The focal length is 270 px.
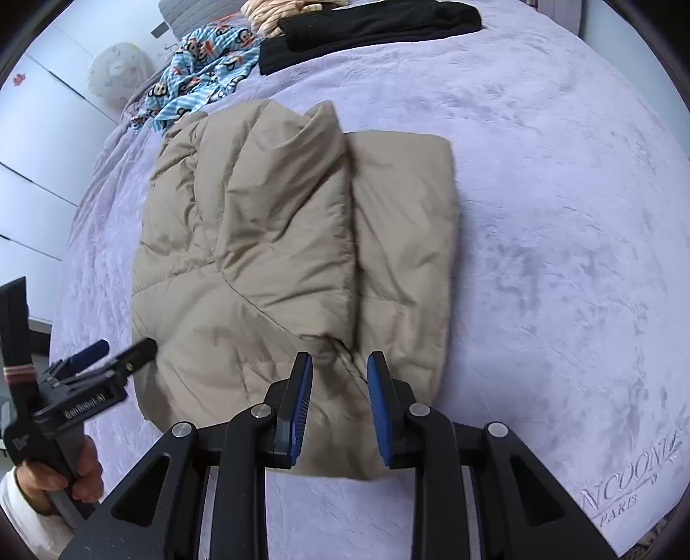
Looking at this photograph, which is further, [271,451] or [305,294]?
[305,294]

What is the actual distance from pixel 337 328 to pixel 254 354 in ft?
0.151

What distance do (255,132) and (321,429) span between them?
0.166m

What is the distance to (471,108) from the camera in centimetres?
22.0

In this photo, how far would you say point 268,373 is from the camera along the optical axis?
130 mm

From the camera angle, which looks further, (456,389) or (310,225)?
(456,389)

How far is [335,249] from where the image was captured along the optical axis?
127mm

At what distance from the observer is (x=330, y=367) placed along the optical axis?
12.9 centimetres

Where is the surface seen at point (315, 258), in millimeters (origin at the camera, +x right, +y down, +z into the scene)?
(-11, -17, 126)

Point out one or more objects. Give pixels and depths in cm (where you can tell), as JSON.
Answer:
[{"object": "striped cream garment", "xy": [276, 13]}, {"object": "jacket", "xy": [280, 267], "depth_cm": 12.8}]

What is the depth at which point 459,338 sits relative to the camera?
0.168 m

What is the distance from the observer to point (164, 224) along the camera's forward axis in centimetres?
16.9

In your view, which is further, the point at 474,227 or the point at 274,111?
the point at 474,227

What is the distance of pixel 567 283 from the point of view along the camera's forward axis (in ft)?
0.487

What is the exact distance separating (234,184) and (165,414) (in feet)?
0.535

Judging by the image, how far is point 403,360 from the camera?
0.396ft

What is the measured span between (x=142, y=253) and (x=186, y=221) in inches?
2.58

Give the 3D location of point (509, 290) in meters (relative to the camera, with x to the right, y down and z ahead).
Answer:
(0.122, -0.003, 0.165)
